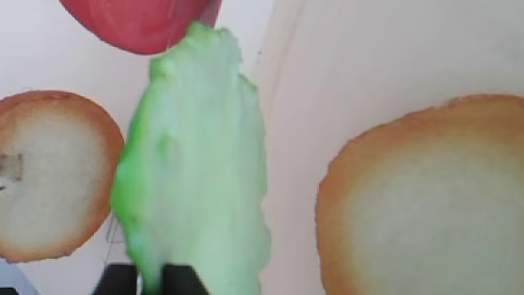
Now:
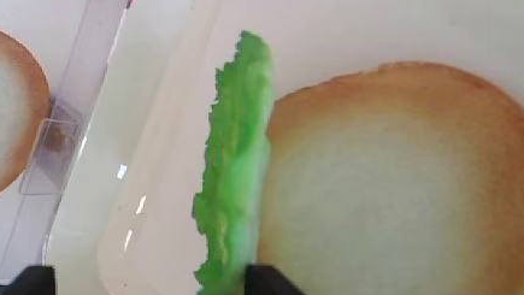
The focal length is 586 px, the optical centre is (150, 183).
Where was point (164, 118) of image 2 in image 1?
hidden
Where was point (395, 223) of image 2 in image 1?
[482, 243]
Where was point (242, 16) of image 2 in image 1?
[309, 65]
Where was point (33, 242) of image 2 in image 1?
hidden
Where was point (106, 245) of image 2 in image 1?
hidden
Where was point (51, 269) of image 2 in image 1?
on the gripper
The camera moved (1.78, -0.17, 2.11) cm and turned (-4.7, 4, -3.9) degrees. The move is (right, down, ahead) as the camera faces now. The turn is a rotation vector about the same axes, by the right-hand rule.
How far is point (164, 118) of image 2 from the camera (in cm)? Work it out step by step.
Match in image 1: hidden, so can't triangulate
Depth by eye ≈ 25.4 cm
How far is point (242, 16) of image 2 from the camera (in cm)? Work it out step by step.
Match in image 1: (309, 65)
Lens distortion: small
With the camera's turn undone = (309, 65) rotated by (4.7, -4, 3.9) degrees = (278, 26)
Disparity in x = 278 - 242 = 36 px
Pixels from centre = 278 - 150 = 128 px
Depth = (focal length * move right - pixels from centre * move ahead) / disparity = (586 * 1.78 - 128 * 2.11) / 36 = (1043.08 - 270.08) / 36 = 773 / 36 = 21.5 cm
